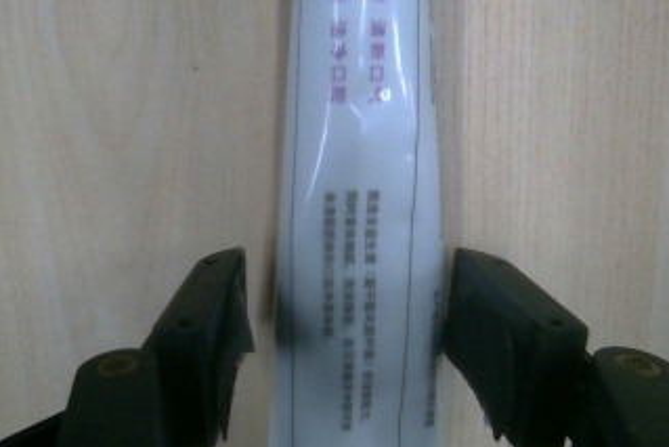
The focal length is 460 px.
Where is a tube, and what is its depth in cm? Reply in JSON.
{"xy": [353, 443], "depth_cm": 10.5}
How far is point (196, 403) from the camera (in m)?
0.064
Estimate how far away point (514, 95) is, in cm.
10.4
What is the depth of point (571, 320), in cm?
6.5
